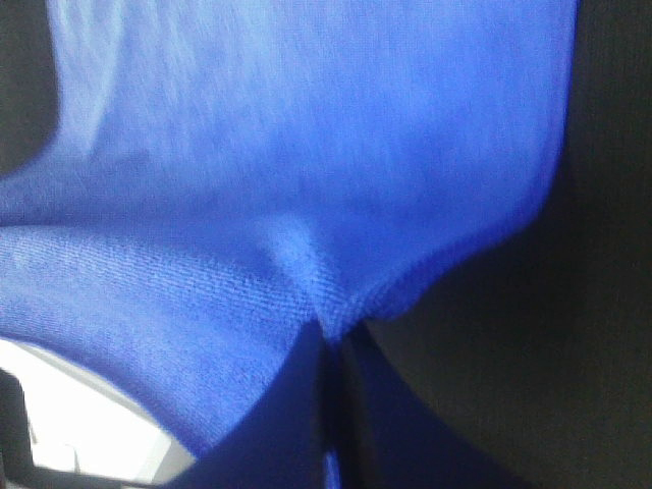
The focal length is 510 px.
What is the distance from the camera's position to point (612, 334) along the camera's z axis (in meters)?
0.175

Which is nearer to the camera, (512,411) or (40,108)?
(512,411)

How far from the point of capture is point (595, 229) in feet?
0.564

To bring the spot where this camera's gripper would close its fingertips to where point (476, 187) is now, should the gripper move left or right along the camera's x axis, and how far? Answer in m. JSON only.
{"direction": "right", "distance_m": 0.055}

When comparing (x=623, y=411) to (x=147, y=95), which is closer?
(x=623, y=411)

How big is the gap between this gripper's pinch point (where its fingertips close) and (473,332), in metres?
0.102

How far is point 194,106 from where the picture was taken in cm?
25.7

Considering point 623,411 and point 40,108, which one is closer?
point 623,411

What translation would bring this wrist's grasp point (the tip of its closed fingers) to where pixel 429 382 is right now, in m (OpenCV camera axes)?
(0.044, 0.035, 0.098)

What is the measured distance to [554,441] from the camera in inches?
7.63

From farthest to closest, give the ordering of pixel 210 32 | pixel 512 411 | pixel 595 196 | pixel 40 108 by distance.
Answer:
pixel 40 108, pixel 210 32, pixel 512 411, pixel 595 196

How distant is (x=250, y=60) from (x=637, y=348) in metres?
0.191

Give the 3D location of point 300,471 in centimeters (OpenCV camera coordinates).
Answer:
(-0.3, 3.0, 6.3)

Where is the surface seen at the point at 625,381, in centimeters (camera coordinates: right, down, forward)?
(10.2, 5.3, 17.6)

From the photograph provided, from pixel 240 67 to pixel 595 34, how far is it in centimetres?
14.6

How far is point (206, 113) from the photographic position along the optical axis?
9.95 inches

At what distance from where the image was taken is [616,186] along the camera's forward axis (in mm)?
166

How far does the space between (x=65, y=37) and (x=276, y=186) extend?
7.14 inches

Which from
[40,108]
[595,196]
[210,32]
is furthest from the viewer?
[40,108]

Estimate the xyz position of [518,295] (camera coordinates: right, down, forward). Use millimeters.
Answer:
(71, 26, 190)

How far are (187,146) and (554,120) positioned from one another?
6.78 inches

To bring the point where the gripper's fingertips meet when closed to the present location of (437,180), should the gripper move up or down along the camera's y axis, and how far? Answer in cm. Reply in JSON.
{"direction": "up", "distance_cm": 4.9}

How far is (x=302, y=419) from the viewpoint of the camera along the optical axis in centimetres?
7.7

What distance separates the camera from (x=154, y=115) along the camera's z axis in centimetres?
27.2

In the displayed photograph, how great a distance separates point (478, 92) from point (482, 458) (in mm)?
143

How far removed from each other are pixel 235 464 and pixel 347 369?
0.108ft

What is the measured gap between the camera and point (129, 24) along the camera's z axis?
0.273 m
